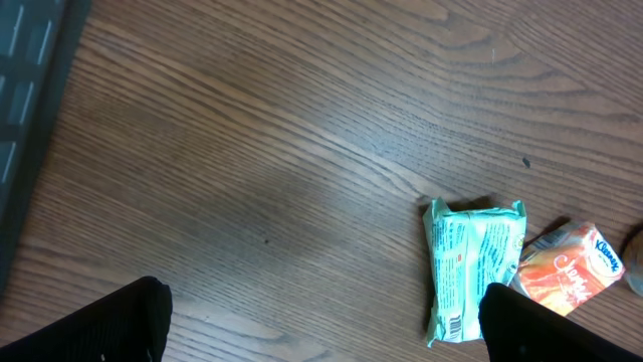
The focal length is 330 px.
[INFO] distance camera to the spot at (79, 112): 0.232 metres
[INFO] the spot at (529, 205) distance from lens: 0.272 metres
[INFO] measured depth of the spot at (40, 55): 0.212 metres
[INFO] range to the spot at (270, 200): 0.252 metres
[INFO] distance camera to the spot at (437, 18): 0.247 metres
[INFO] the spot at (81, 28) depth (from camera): 0.225 metres
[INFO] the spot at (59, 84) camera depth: 0.227 metres
